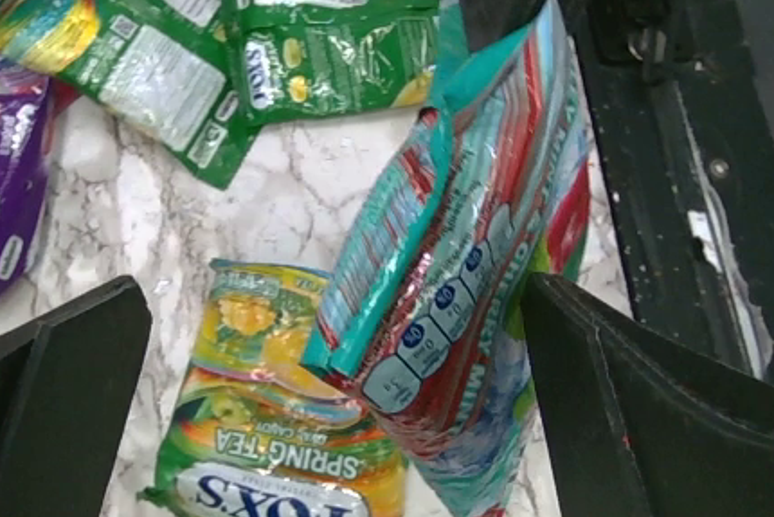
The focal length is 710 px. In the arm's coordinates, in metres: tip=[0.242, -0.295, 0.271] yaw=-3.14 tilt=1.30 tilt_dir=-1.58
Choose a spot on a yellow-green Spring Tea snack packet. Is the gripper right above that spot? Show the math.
Yellow-green Spring Tea snack packet: at (279, 472)
Where the gripper would land: (334, 291)
Gap right in the picture ≈ -0.021 m
Gap up in the picture ≈ -0.022 m
Picture right, in the arm's axes = (cos(yaw), sin(yaw)) = (cos(-3.14), sin(-3.14)) = (-1.000, -0.002)
Picture up, in the arm's axes = (-sin(yaw), cos(yaw)) = (0.002, -1.000)
Move = gap right * picture right + gap up * picture up = -0.021 * (-1.000, -0.002) + (-0.022) * (0.002, -1.000) = (0.021, 0.022) m
New position = tip + move = (0.242, -0.295) + (0.021, 0.022) = (0.263, -0.273) m
Length of the move = sqrt(0.021^2 + 0.022^2) = 0.030 m
Lined up (within 0.02 m)? 0.030 >= 0.02, so no
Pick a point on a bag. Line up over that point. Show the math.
Bag: at (332, 27)
Where the gripper would land: (334, 291)
Gap right in the picture ≈ 0.000 m
Gap up in the picture ≈ 0.236 m
Picture right, in the arm's axes = (cos(yaw), sin(yaw)) = (cos(-3.14), sin(-3.14)) = (-1.000, -0.002)
Picture up, in the arm's axes = (-sin(yaw), cos(yaw)) = (0.002, -1.000)
Move = gap right * picture right + gap up * picture up = 0.000 * (-1.000, -0.002) + 0.236 * (0.002, -1.000) = (0.000, -0.236) m
New position = tip + move = (0.242, -0.295) + (0.000, -0.236) = (0.242, -0.531) m
Length of the move = sqrt(0.000^2 + (-0.236)^2) = 0.236 m
Lined up already (within 0.02 m)? 0.236 >= 0.02, so no
